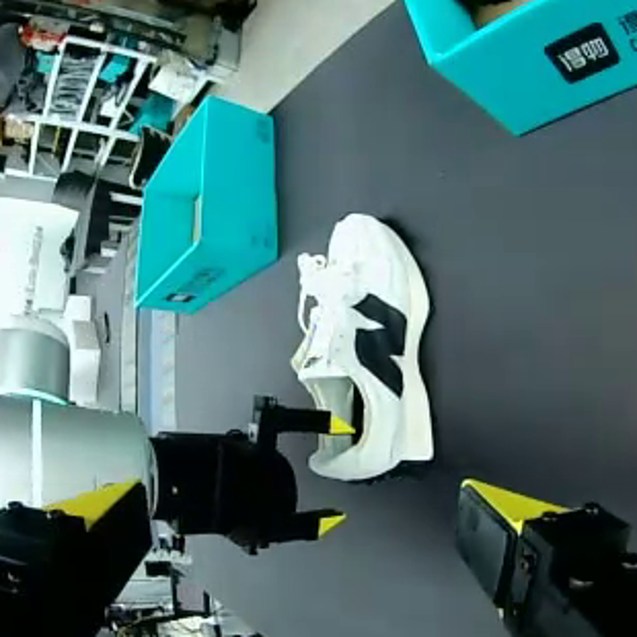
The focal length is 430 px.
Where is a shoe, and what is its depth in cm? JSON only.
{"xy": [358, 358], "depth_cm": 39.7}
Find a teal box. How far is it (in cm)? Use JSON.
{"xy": [212, 194], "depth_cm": 63.2}
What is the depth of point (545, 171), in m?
0.335
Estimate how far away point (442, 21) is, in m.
0.311
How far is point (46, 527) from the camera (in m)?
0.068
